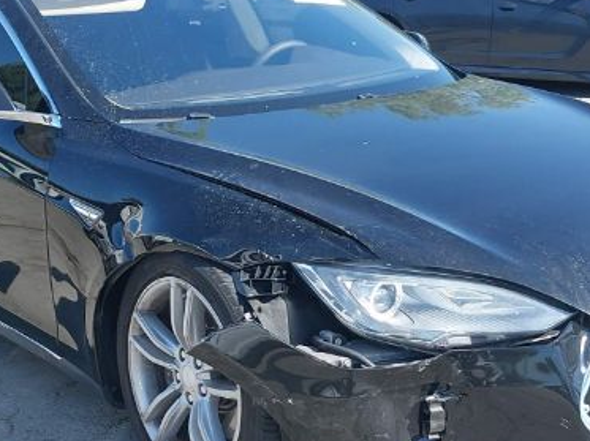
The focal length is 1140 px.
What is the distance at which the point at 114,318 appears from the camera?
139 inches

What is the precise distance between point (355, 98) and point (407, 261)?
4.05 feet

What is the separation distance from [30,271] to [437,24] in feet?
29.0

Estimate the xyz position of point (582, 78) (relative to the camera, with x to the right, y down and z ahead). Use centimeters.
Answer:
(284, -140, 1142)

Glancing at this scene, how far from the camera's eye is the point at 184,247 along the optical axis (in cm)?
313

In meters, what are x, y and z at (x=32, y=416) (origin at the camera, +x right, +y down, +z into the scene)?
(-0.93, 0.70, 4.03)

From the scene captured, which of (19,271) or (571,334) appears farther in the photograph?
(19,271)

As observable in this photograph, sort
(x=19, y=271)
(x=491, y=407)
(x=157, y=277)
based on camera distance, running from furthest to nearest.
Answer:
(x=19, y=271) → (x=157, y=277) → (x=491, y=407)

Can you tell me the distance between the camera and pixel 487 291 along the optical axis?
9.23 feet

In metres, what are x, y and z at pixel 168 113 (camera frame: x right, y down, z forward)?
(-0.40, -0.34, 3.67)

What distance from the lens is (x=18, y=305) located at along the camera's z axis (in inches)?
154

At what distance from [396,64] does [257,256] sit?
1676 millimetres

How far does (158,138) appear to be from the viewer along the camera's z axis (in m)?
3.48

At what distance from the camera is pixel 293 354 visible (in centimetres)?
277

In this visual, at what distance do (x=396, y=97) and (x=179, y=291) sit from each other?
1.24 meters

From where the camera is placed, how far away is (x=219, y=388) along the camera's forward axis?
317 cm

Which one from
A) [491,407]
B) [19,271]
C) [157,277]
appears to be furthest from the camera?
[19,271]

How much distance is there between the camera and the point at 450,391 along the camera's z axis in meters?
2.75

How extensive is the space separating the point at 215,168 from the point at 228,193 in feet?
0.45

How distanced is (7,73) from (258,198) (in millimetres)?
1304

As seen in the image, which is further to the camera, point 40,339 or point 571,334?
point 40,339

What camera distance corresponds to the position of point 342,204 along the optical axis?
304 centimetres

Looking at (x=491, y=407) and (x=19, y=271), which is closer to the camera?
(x=491, y=407)
